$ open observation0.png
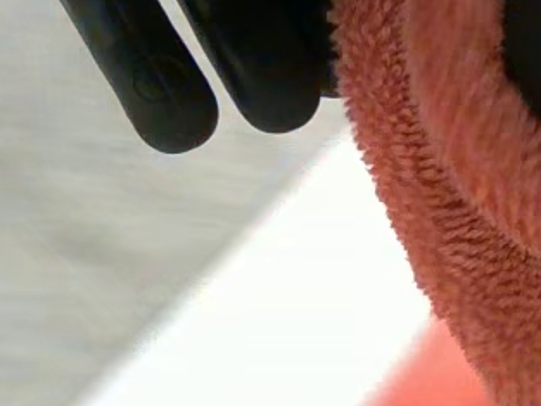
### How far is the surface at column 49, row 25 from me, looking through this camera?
About 23.1in.

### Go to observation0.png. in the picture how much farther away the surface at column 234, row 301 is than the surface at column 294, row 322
Roughly 4.5in farther from the camera.

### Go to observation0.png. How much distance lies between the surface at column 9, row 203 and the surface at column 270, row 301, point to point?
I get 9.0in.

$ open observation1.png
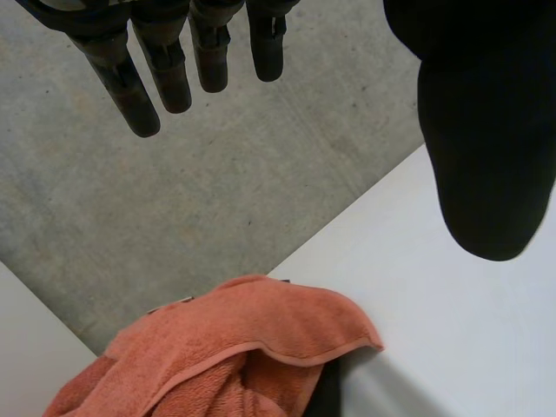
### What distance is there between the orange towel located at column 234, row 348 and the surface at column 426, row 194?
Straight line: 14.4in.

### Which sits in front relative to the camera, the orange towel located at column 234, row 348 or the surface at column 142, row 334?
That would be the orange towel located at column 234, row 348.

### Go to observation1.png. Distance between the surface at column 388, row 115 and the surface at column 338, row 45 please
approx 6.7in

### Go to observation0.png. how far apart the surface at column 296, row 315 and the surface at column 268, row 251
~6.2in

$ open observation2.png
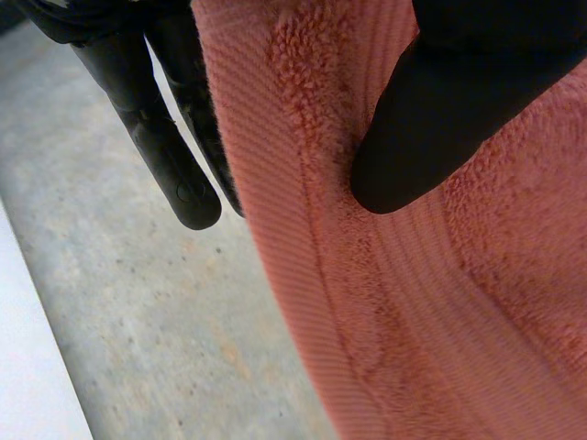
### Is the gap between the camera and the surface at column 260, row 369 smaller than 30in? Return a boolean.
True

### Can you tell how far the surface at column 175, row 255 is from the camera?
It's roughly 24.4in from the lens.

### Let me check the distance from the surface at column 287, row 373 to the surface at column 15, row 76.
Best guess: 41.4in.

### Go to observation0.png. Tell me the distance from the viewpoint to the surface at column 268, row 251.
It's about 23.6in away.

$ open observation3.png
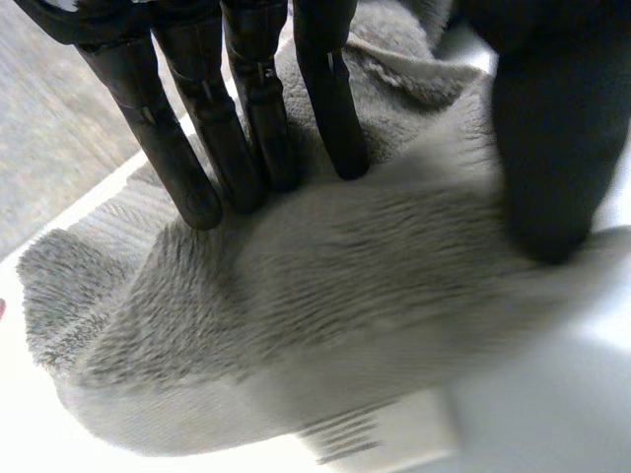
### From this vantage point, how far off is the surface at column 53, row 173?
23.6in or so.

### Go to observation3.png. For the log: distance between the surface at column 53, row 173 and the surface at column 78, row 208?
Best guess: 3.0in.

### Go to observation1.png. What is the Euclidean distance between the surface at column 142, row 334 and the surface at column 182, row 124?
Just about 16.0in.

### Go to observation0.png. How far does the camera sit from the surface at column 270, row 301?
About 19.6in.

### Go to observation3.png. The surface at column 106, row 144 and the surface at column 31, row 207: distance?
Approximately 5.9in.

